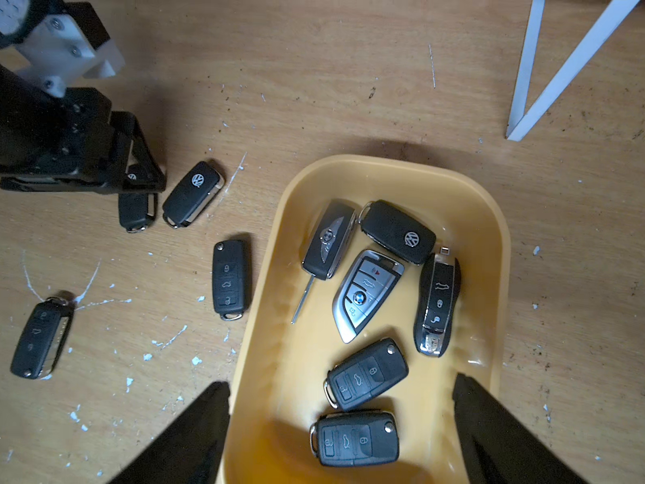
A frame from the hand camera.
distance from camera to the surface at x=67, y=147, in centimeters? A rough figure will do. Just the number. 20
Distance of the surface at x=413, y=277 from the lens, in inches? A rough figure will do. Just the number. 9
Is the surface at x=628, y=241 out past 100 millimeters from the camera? yes
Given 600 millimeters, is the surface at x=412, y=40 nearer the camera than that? yes
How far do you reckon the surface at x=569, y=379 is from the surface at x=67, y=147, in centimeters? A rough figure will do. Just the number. 41
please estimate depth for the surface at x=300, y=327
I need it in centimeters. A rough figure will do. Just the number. 25
